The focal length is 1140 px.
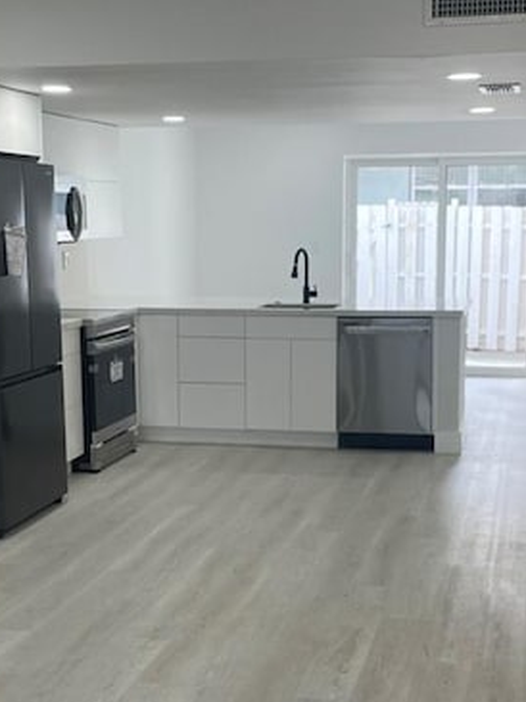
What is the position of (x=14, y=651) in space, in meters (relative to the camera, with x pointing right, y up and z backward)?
(-0.87, -1.05, -3.93)

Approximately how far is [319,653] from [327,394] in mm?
3554

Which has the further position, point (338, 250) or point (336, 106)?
point (338, 250)

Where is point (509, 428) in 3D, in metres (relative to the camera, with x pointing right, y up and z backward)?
(1.74, -0.56, -8.07)

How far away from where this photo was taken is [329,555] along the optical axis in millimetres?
5119

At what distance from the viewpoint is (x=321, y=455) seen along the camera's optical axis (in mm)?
7302

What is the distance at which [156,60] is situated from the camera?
4759 mm

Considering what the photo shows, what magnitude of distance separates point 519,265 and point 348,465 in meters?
4.26

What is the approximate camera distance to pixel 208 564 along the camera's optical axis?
16.3 ft

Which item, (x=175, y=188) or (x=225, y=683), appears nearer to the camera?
(x=225, y=683)

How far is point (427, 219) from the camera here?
10.7 metres

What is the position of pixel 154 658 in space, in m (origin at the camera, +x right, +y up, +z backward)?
(-0.37, -1.06, -3.86)

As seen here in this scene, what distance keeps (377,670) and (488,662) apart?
1.27 ft

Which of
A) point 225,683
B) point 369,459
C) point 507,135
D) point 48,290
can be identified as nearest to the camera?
point 225,683

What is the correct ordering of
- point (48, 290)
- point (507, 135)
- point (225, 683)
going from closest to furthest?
point (225, 683), point (48, 290), point (507, 135)

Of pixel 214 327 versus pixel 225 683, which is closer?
pixel 225 683

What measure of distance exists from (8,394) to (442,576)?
2155 millimetres

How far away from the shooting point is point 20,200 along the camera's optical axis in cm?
541

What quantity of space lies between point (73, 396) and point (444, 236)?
4997 mm

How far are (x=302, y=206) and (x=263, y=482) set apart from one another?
4.84 metres

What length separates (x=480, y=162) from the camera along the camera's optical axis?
1045 cm

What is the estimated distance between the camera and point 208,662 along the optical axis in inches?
151

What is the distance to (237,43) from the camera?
4.70m
